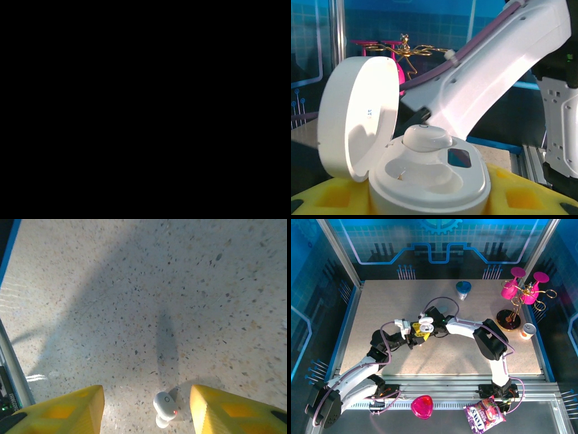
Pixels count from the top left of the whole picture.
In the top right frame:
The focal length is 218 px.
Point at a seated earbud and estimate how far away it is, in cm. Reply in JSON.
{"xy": [426, 136], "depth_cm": 8.3}
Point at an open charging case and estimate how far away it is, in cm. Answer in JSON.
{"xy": [432, 188], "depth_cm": 6.2}
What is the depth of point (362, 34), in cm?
82.6
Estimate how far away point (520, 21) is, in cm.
20.4
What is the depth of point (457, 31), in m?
0.71
